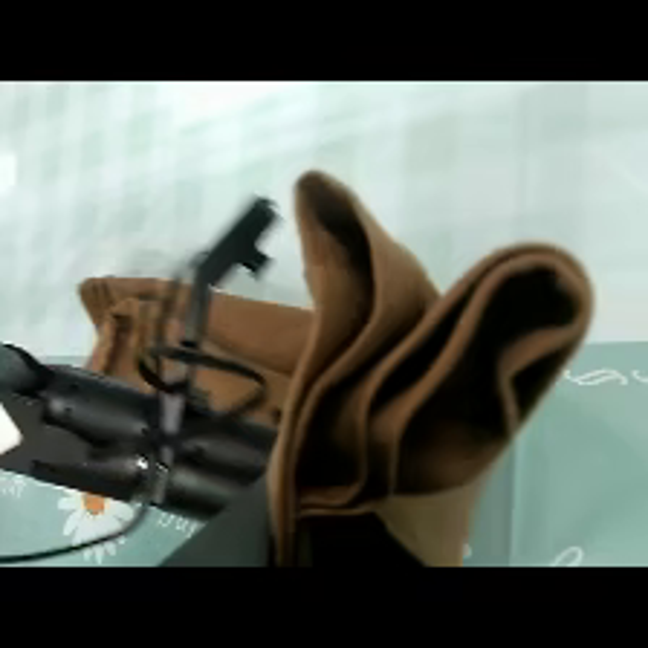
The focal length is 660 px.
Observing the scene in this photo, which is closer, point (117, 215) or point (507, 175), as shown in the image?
point (507, 175)

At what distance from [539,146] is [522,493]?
20.2cm

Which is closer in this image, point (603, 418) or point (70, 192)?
point (603, 418)

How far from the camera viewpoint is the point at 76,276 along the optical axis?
2.217 feet

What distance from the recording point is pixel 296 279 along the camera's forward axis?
495 mm

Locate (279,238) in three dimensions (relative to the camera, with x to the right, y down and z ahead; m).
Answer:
(-0.002, -0.093, 0.508)

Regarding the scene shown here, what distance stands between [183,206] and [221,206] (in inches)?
1.87

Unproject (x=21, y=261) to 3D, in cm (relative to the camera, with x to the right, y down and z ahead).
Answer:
(-29.3, -11.1, 74.8)

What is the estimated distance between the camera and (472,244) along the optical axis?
410 millimetres

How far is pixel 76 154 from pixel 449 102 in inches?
16.74

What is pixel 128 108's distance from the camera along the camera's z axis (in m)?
0.65

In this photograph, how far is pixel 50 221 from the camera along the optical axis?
718mm

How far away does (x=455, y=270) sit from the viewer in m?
0.41

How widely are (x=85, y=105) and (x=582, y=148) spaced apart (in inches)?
20.27

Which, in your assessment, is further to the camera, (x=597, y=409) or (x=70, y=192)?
(x=70, y=192)

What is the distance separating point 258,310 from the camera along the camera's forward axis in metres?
0.49

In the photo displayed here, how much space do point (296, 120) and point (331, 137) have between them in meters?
0.04

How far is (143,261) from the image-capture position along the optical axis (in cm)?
60.9

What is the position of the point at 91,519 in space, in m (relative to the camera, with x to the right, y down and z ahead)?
(-0.178, 0.149, 0.620)

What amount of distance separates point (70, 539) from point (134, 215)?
0.32m

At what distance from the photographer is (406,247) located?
1.438 ft
